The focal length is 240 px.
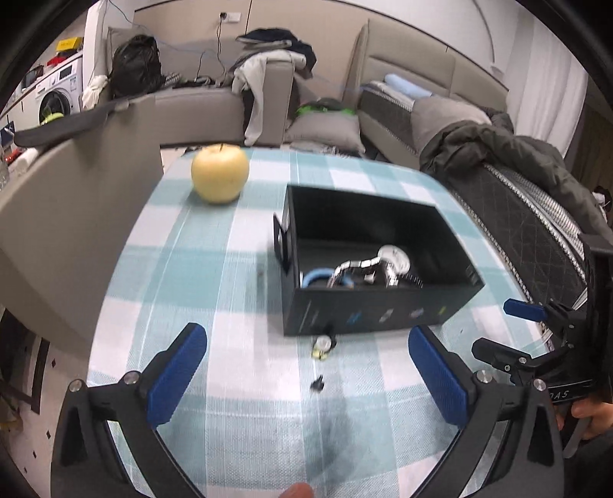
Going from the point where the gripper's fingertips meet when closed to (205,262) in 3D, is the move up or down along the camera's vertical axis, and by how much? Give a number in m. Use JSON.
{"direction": "up", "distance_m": 0.034}

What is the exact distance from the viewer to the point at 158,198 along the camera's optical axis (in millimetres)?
275

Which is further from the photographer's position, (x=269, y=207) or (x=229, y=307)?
(x=269, y=207)

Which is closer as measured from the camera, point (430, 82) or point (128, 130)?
point (128, 130)

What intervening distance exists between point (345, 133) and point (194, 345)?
4.660 feet

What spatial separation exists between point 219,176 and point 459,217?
0.43 meters

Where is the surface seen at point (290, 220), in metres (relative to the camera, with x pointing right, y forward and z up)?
(-0.011, 0.172, 0.030)

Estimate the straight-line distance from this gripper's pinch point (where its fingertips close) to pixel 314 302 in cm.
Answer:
1.9

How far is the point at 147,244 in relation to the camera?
22.1 centimetres

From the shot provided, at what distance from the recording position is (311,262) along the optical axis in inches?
9.55

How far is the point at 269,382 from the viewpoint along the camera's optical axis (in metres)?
0.16

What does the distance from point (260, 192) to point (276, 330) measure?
0.20 meters

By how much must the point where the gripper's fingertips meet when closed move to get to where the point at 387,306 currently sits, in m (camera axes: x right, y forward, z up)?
(0.059, 0.032, 0.002)

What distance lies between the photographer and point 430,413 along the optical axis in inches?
6.01

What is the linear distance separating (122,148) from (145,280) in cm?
20.8

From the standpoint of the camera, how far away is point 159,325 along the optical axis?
16.7cm

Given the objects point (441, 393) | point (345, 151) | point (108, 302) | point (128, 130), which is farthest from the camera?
point (345, 151)

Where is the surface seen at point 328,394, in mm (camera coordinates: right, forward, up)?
(17, 159, -102)

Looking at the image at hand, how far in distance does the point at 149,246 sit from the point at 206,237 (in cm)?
6.9

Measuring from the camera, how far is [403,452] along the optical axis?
5.05 inches

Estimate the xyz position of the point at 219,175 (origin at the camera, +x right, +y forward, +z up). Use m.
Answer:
(-0.098, 0.241, 0.096)

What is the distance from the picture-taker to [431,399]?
161 mm

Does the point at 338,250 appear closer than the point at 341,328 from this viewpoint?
No

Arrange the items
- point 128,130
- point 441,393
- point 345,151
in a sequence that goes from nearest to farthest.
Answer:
point 441,393
point 128,130
point 345,151

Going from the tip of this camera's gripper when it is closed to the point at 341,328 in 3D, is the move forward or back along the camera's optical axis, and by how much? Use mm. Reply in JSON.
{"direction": "forward", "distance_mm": 51}

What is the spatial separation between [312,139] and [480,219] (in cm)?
100.9

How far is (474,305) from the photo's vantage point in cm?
24.4
